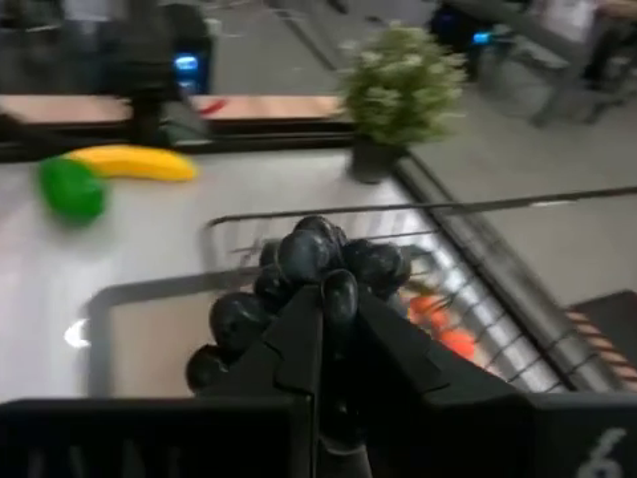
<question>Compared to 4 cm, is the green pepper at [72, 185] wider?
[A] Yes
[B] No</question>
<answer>[A] Yes</answer>
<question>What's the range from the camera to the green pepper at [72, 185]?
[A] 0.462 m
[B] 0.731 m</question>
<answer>[A] 0.462 m</answer>
